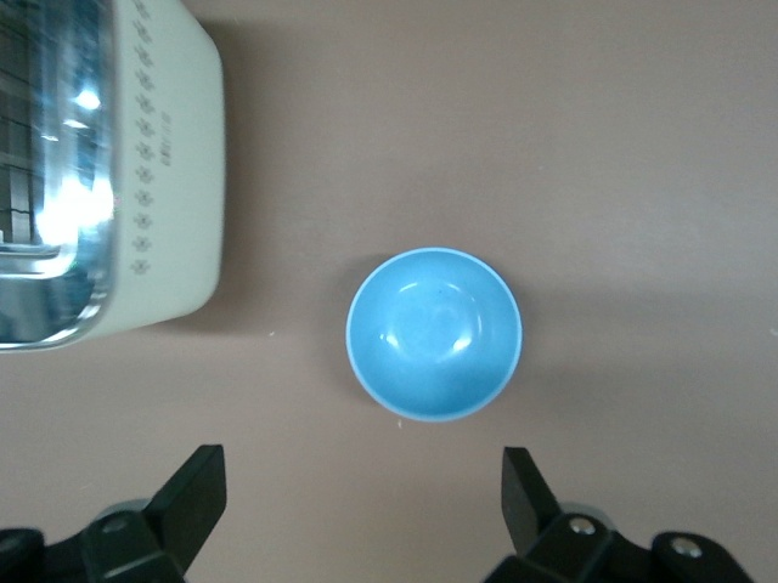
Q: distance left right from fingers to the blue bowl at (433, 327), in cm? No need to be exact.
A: 4 centimeters to the right
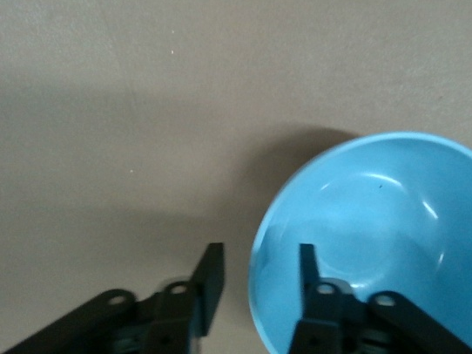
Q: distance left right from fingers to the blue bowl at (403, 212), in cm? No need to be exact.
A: 8 centimeters to the right
